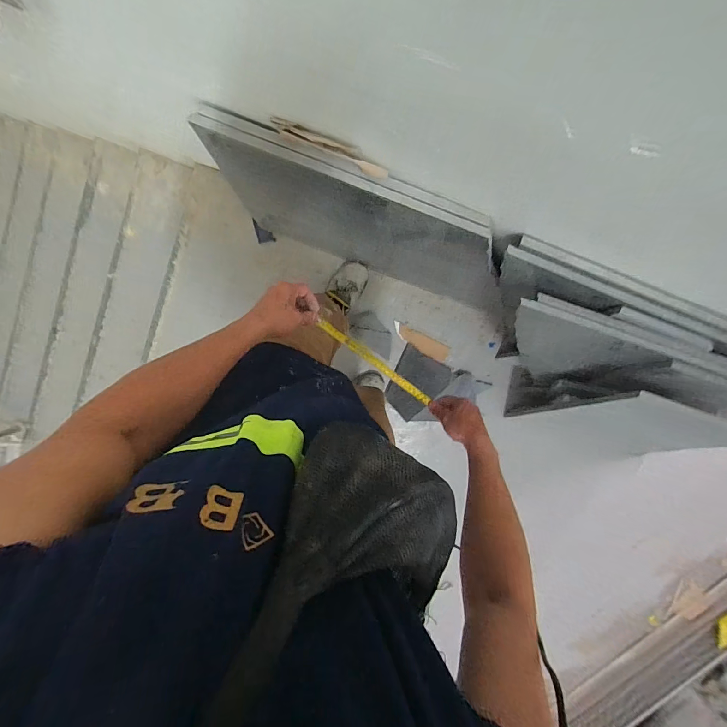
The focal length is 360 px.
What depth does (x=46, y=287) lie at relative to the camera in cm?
174.8

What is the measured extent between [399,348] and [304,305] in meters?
0.77

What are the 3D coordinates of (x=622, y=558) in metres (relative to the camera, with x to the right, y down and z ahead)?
(1.010, 0.762, 1.403)

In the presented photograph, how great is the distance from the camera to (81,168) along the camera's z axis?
5.492ft

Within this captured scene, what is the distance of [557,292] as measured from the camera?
2.772ft

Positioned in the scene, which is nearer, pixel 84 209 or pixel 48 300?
pixel 84 209

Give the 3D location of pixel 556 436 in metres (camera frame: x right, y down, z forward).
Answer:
(0.735, 0.277, 1.369)

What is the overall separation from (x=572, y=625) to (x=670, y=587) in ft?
1.37

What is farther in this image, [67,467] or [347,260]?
[347,260]

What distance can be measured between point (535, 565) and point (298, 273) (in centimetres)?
163.3

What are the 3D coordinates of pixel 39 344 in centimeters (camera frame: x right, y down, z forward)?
(-163.9, -9.7, 182.2)

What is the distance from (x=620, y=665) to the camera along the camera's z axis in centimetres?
143.4

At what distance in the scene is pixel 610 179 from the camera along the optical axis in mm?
587

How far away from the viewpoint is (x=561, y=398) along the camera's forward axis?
3.467ft

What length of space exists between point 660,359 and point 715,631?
121.9 centimetres

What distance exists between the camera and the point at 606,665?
4.784ft

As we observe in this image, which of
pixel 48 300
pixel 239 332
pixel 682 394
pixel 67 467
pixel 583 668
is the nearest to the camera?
pixel 67 467

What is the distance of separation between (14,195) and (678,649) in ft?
11.76

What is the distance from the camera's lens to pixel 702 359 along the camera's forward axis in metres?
0.81

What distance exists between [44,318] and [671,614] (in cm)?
302.1

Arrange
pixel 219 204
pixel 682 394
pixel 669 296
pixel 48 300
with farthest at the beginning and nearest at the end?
pixel 48 300 → pixel 219 204 → pixel 682 394 → pixel 669 296

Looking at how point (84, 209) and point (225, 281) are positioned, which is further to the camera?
point (84, 209)

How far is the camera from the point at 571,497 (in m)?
1.45
